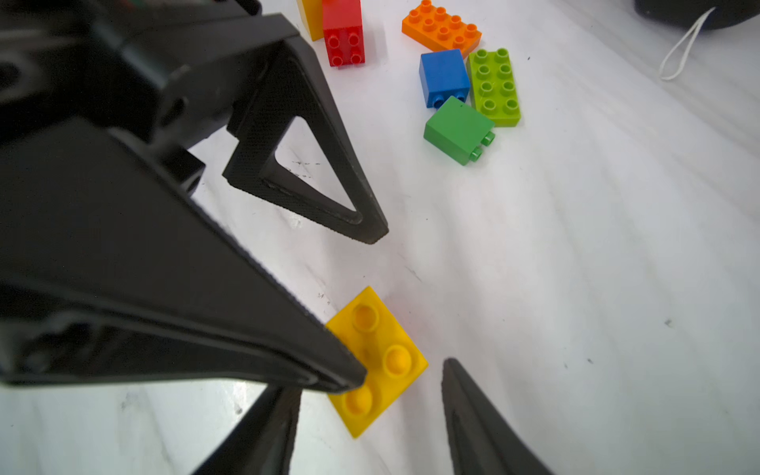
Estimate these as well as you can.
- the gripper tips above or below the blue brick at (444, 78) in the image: below
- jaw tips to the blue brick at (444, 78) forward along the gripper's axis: 16.7 centimetres
